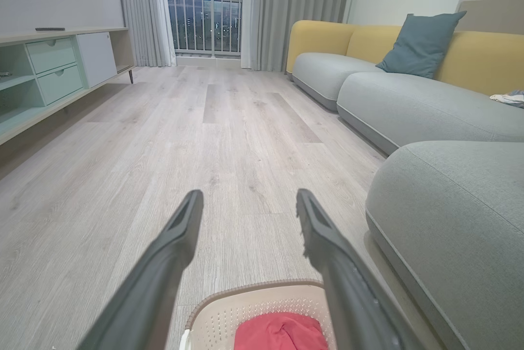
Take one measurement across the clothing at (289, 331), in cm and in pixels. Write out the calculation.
Actual span ≈ 16.8 cm
Endpoints: (236, 331), (321, 331)
Apparent span = 321 − 236 = 85 px
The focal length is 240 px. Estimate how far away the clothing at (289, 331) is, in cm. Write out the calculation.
Depth = focal length × actual span / apparent span = 240 × 16.8 / 85 = 47.4 cm
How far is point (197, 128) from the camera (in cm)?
147.8
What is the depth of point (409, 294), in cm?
59.9
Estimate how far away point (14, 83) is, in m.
0.905
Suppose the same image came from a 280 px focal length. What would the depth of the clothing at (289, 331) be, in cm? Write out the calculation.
Depth = focal length × actual span / apparent span = 280 × 16.8 / 85 = 55.3 cm
